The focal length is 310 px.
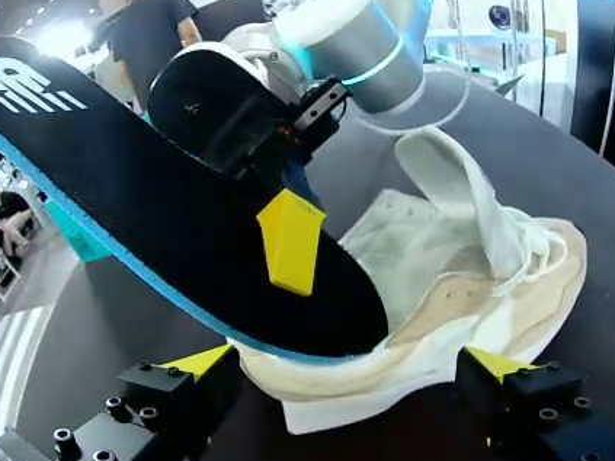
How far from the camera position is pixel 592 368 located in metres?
0.14

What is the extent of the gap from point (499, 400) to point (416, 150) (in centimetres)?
12.3

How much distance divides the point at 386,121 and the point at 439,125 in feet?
0.36

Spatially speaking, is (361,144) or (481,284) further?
(361,144)

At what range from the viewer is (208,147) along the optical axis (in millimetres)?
185

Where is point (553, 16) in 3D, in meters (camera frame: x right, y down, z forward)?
(2.132, -2.008, 1.593)

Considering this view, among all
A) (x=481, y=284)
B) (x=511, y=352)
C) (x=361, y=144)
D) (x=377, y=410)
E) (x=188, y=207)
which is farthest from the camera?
(x=361, y=144)

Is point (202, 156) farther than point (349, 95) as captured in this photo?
Yes

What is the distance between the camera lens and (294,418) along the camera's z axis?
7.21 inches

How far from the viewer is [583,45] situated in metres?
0.97

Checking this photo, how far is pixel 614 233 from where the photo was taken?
22.2 cm

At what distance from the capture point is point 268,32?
0.25 metres

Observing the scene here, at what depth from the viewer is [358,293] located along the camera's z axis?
13.9 centimetres

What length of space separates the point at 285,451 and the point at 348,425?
0.165 feet

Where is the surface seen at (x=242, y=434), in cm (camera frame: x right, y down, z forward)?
(-5.6, 15.5, 19.7)

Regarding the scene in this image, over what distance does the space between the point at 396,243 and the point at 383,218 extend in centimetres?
1.7

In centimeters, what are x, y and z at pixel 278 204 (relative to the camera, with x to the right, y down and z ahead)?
(-1.2, -1.1, 12.7)

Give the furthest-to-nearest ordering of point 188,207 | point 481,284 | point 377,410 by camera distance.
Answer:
1. point 377,410
2. point 481,284
3. point 188,207

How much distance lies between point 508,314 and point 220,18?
663.5 cm

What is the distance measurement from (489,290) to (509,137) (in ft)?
1.44

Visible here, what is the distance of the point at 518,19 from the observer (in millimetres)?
2300

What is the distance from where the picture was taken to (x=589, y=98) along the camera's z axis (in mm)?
1145

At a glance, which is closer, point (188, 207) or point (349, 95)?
point (188, 207)
